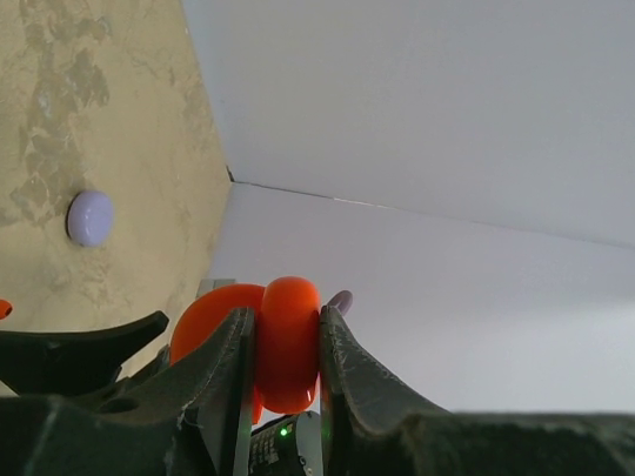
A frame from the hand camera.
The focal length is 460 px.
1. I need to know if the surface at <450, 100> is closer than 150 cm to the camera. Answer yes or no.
Yes
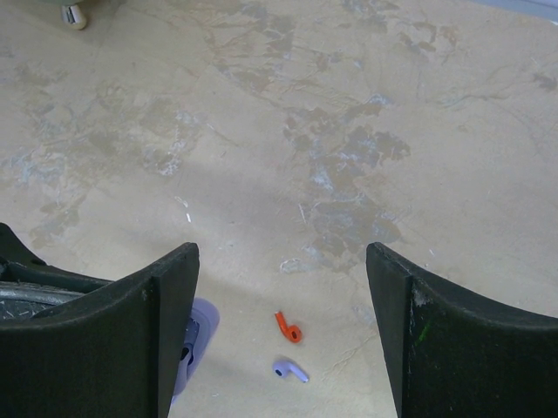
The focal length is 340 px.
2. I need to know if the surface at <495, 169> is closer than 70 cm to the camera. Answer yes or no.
Yes
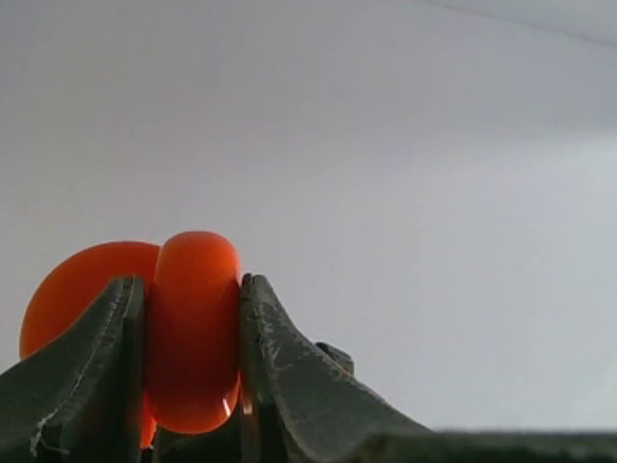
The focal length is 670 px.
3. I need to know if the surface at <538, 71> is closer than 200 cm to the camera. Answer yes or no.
Yes
